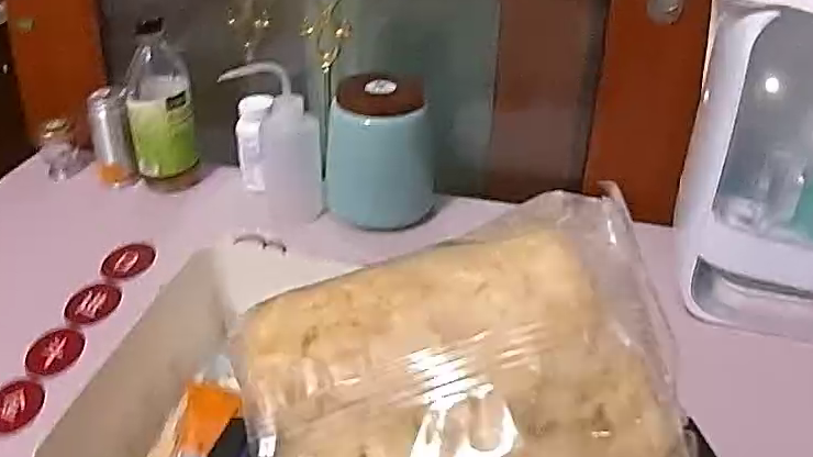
If a depth image from this camera shows near things brighter, would the teal canister appear darker than the orange packet at pixel 201,418?
Answer: Yes
If the white bin at pixel 152,363 gets towed away from the middle of the image, which side goes last, left or right?
Answer: Right
Measuring horizontal pixel position from the image's left edge, is the teal canister farther from that edge than the orange packet at pixel 201,418?
Answer: Yes
If the gripper traveled in a straight line from the camera to each object, which trip would be longer, the teal canister or the orange packet at pixel 201,418?
Answer: The teal canister
If you listed the objects in the order a Hebrew reader scans a line, which comes last, the puffed rice cake packet at pixel 459,407 or the orange packet at pixel 201,418?
Answer: The orange packet
To keep the part of the white bin at pixel 152,363 in the shot while discarding one half, right or left, which half goes?
Answer: Right
